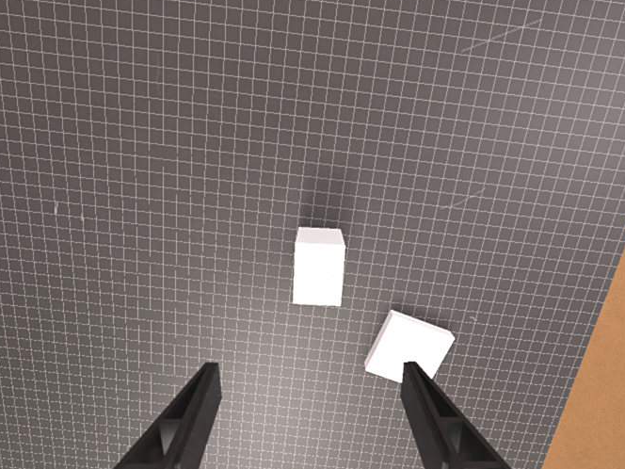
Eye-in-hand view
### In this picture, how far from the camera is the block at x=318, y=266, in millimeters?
198mm

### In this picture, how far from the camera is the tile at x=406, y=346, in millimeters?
242mm

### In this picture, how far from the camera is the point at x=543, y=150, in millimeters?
216mm

